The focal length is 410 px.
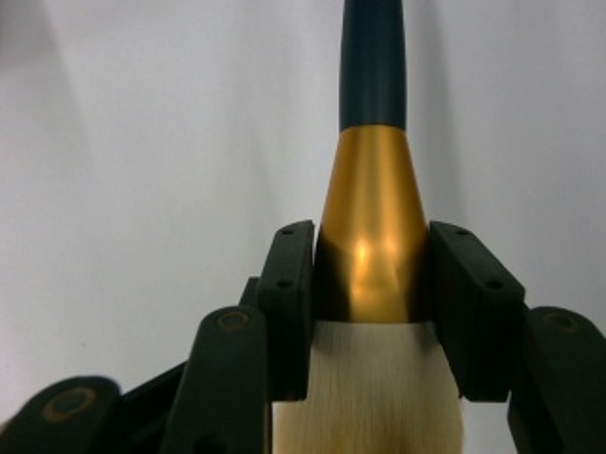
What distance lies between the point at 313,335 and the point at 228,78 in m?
0.156

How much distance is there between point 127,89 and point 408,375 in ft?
0.635

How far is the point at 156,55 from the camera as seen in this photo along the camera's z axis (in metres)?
0.204

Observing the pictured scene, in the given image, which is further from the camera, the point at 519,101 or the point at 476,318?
the point at 519,101

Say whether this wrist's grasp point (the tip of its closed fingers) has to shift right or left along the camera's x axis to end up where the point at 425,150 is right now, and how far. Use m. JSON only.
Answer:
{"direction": "right", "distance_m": 0.040}

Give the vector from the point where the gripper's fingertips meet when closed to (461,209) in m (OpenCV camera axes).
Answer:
(0.058, -0.016, 0.083)

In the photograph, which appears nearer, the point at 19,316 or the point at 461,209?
the point at 461,209

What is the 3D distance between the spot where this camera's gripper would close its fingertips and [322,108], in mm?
107

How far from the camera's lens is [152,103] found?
0.207 metres

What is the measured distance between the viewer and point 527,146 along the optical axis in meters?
0.188

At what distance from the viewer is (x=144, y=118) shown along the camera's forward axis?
0.208m

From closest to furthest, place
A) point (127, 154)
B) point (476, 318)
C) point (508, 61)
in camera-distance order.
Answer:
point (476, 318) → point (508, 61) → point (127, 154)

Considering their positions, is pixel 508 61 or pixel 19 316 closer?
pixel 508 61

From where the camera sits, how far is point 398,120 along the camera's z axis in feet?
0.276

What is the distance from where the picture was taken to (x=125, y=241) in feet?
0.716

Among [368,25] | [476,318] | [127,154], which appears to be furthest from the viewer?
[127,154]

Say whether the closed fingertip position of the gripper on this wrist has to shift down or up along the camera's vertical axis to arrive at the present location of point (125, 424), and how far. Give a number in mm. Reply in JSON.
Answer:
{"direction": "down", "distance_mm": 20}

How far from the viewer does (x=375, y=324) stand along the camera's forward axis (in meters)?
0.075

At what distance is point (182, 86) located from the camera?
204mm

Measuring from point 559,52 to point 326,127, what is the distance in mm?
114

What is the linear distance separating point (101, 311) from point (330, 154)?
0.146 meters

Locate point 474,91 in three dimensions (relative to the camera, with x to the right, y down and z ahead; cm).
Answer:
(8.1, -6.4, 18.7)

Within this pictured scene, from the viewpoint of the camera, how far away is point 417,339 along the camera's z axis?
76 millimetres

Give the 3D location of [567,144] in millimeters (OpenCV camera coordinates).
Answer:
(126, -39, 185)

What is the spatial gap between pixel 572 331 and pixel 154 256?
0.196 meters

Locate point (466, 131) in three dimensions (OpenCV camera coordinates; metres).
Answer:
(0.078, -0.046, 0.190)

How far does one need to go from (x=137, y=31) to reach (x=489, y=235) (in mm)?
197
